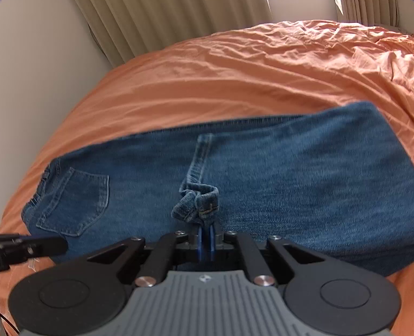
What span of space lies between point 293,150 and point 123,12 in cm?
163.8

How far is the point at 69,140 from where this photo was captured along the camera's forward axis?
0.455 meters

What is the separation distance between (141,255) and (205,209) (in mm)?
103

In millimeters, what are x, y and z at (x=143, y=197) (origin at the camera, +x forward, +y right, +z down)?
(250, -83, 38)

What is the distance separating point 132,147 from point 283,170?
0.243 metres

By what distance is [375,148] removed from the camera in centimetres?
17.7

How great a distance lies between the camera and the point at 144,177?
276 millimetres

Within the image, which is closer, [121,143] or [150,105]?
[121,143]

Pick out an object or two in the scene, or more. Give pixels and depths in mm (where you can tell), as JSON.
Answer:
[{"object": "jeans", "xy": [302, 182], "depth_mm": 190}, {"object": "bunched leg hem", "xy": [197, 201]}]

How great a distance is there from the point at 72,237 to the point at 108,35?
1667 mm

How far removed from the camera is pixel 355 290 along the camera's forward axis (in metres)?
0.041

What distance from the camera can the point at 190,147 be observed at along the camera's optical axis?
0.284 metres

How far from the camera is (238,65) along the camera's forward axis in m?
0.426

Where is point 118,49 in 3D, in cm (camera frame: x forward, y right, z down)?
(131.4, -72.8, -98.2)

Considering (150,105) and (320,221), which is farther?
(150,105)

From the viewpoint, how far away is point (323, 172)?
189mm

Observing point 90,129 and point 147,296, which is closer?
point 147,296

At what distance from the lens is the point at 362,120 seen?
7.95 inches
